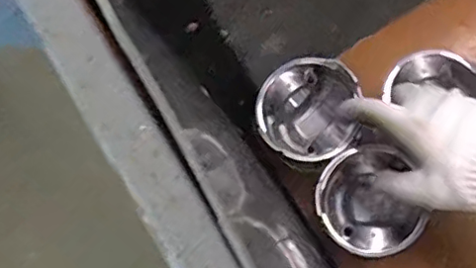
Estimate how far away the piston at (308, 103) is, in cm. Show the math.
Edges: (308, 57), (308, 163)
Physical span ≈ 9.3 cm
Span in the image = 163 - 57 = 106 px
Focal length ≈ 610 px
Depth = focal length · physical span / span in the image = 610 · 9.3 / 106 = 53.5 cm
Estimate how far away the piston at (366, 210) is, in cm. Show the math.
Edges: (316, 212), (428, 213)
Physical span ≈ 9.6 cm
Span in the image = √((428 - 316)² + (213 - 212)²) = 112 px
Depth = focal length · physical span / span in the image = 610 · 9.6 / 112 = 52.3 cm
